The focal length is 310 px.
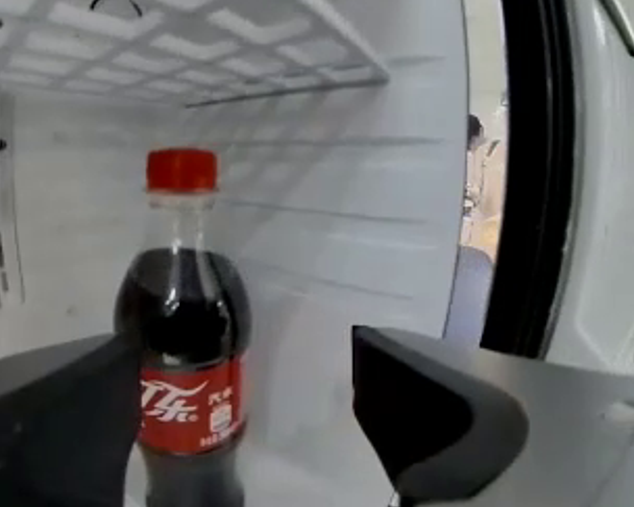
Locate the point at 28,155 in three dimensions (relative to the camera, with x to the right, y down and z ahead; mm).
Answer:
(-163, -49, 125)

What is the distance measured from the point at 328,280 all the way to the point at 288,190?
2.28 inches

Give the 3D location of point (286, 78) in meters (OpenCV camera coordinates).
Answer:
(-0.014, -0.094, 0.152)

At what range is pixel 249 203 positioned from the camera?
199 millimetres

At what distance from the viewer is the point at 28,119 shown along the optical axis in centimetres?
11.9

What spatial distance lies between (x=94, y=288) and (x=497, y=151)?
0.26 m

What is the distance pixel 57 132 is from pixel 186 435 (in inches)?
7.20

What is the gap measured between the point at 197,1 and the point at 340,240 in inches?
5.52

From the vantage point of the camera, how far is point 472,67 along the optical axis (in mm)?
131

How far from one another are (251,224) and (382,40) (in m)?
0.14

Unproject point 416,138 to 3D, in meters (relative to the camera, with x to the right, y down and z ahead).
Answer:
(0.050, -0.054, 0.149)

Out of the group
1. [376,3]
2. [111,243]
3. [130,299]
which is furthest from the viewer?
[111,243]

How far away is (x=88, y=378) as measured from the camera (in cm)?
5.2

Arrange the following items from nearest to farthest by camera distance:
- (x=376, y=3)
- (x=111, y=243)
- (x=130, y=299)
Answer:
(x=130, y=299) → (x=376, y=3) → (x=111, y=243)

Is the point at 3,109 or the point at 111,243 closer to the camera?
the point at 3,109

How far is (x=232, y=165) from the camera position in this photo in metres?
0.20

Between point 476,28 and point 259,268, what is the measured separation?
0.18 meters

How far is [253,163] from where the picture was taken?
0.622 ft

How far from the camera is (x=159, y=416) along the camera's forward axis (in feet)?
0.42

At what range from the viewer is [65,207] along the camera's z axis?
157 mm

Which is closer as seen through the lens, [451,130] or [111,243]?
[451,130]

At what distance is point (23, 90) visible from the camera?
0.351 ft

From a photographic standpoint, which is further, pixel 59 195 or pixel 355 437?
pixel 355 437
